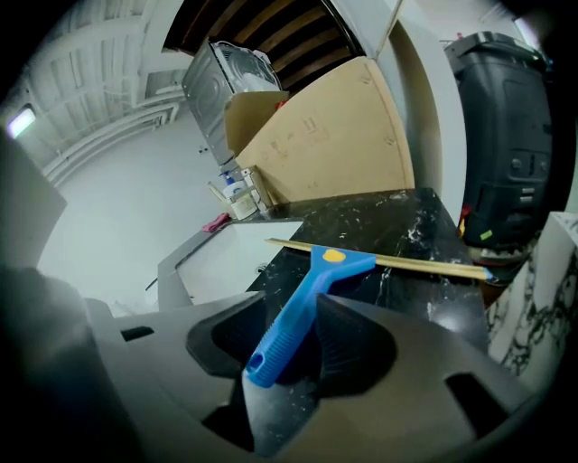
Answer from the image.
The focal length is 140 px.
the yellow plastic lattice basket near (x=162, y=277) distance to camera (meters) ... Not in this picture.
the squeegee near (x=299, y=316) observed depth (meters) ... 0.109
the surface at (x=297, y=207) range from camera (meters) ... 0.416
